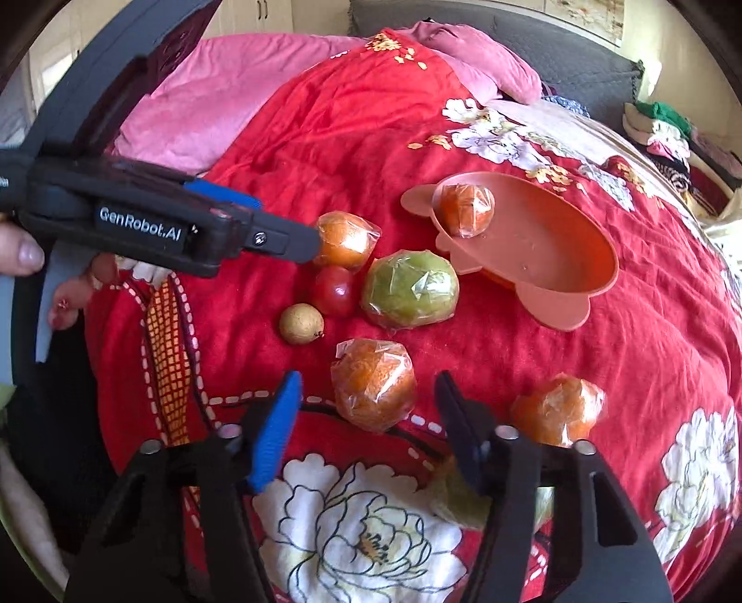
Suppose a sheet of paper hides the photo's right half. Would most of the salmon-pink oval tray at pixel column 580, row 260 be hidden?
[A] no [B] yes

B

Pushing the salmon-pink oval tray at pixel column 580, row 260 rightward: does that bring it nearer the image centre?
[A] no [B] yes

A

